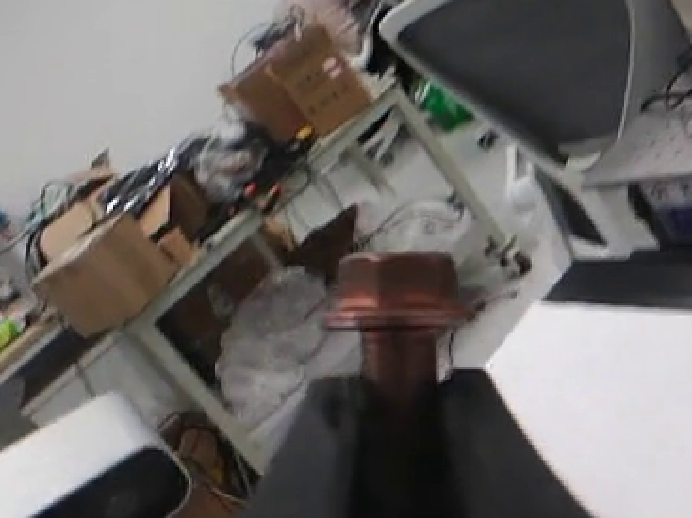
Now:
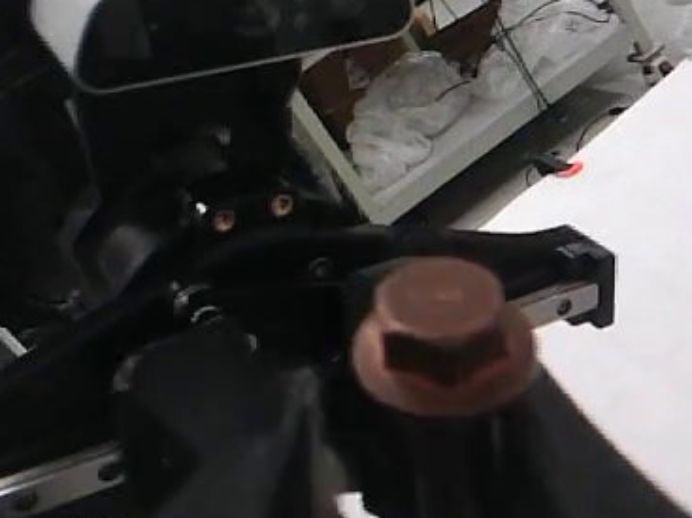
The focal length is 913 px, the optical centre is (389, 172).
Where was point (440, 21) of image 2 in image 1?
[298, 235]
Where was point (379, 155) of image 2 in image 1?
[252, 387]
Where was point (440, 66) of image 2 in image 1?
[305, 282]
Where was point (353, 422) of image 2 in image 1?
moved
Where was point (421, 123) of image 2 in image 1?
[291, 347]
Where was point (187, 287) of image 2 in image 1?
out of view
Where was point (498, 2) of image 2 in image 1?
[354, 210]
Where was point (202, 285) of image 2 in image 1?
out of view
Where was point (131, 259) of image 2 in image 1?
out of view
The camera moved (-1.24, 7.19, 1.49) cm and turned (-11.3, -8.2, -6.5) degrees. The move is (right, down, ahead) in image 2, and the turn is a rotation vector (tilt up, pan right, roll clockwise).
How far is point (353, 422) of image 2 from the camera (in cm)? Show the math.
In image 1: it moved, so can't triangulate
Estimated depth ≈ 17.4 cm
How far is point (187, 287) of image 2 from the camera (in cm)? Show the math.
In image 1: out of view, so can't triangulate
Estimated depth ≈ 19.7 cm
